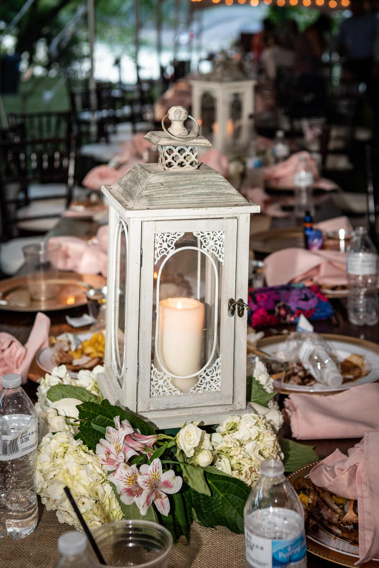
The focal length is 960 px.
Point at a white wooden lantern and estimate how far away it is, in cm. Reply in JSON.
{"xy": [177, 286], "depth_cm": 140.6}
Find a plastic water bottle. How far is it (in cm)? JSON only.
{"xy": [303, 187], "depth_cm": 309.6}
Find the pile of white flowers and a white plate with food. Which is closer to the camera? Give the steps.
Pile of white flowers: pixel (238, 438), depth: about 137.0 cm
White plate with food: pixel (73, 351), depth: about 182.2 cm
Comparison: 137.0 < 182.2
Closer: pile of white flowers
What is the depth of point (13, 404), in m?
1.377
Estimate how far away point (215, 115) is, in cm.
349.8
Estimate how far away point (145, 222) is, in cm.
134.3
